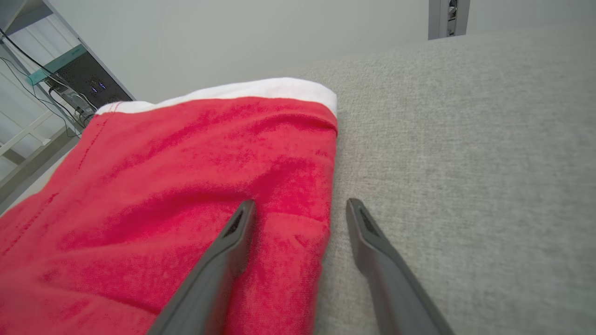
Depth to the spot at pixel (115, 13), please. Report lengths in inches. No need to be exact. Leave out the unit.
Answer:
24
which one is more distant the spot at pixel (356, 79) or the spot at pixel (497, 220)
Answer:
spot at pixel (356, 79)
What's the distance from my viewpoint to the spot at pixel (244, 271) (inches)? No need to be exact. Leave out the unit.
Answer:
3
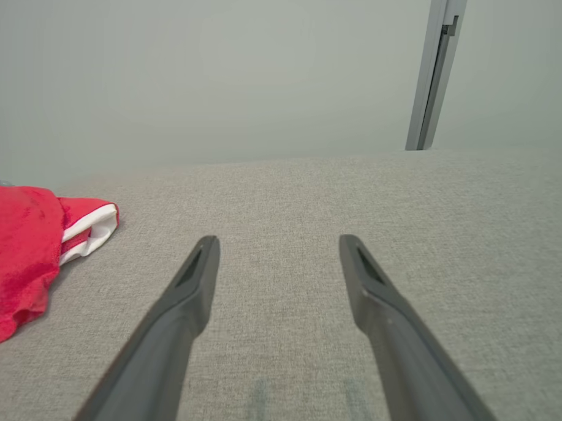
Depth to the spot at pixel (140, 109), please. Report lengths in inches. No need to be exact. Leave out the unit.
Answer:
25
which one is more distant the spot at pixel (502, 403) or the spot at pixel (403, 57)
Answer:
spot at pixel (403, 57)
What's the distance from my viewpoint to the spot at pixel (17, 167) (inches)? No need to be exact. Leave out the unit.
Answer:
28
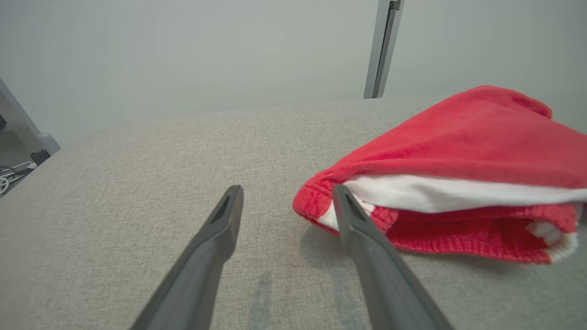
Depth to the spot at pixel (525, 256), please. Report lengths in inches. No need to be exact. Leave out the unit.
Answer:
5
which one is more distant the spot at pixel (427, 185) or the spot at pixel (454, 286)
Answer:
spot at pixel (454, 286)
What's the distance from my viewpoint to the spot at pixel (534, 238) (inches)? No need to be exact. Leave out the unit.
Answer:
5
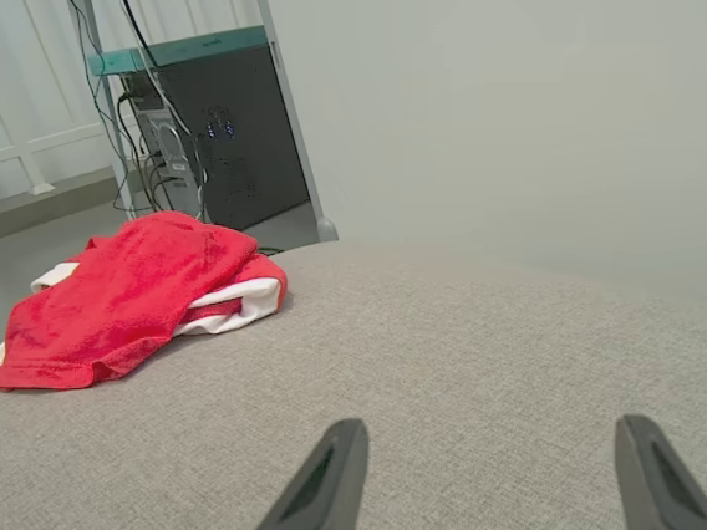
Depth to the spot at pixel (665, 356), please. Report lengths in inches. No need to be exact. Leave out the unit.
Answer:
11
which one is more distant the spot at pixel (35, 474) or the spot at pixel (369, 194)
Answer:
spot at pixel (369, 194)
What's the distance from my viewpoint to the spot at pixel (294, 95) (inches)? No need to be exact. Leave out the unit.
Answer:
41
